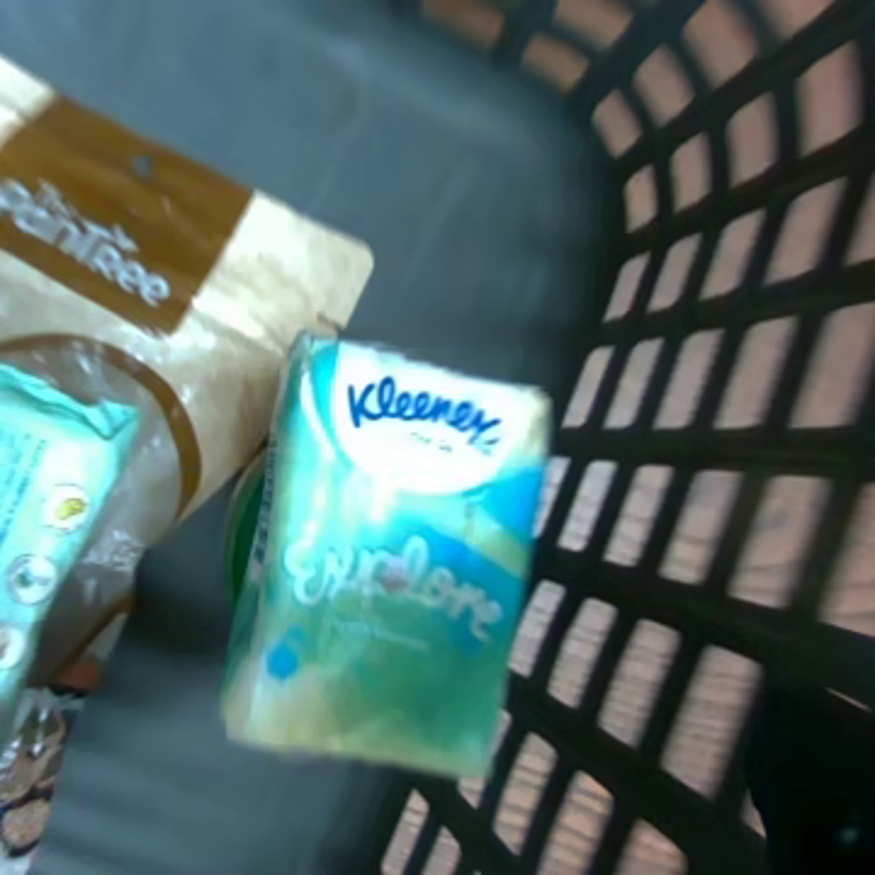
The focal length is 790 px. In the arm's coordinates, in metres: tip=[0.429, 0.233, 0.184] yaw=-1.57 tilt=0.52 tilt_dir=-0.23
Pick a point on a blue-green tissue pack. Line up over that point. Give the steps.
Blue-green tissue pack: pixel (382, 596)
Spot straight below the gripper: (286, 637)
Error right in the image ≈ 0.018 m
Error up in the image ≈ 0.007 m
Image right, in the arm's axes = (cos(yaw), sin(yaw)) = (cos(-1.57), sin(-1.57)) = (0.001, -1.000)
Image up, in the arm's axes = (-sin(yaw), cos(yaw)) = (1.000, 0.001)
Move = error right × image right + error up × image up = 0.018 × (0.001, -1.000) + 0.007 × (1.000, 0.001) = (0.007, -0.018) m
New position = tip + move = (0.429, 0.233) + (0.007, -0.018) = (0.436, 0.215) m
Length of the move = √(0.007² + (-0.018)²) = 0.019 m
Already lined up (within 0.02 m)? 0.019 < 0.02, so yes
